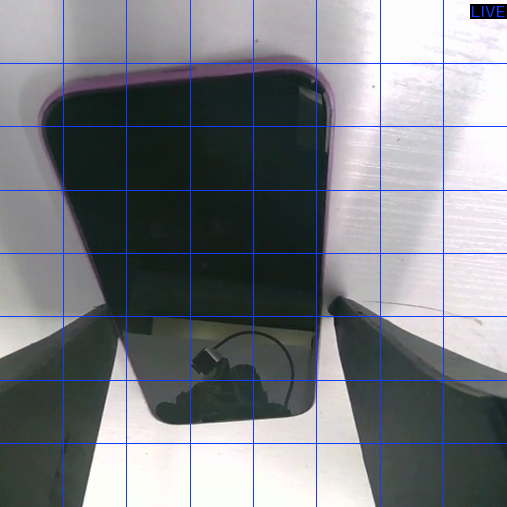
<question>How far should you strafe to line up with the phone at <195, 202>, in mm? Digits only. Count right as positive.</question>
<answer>-8</answer>
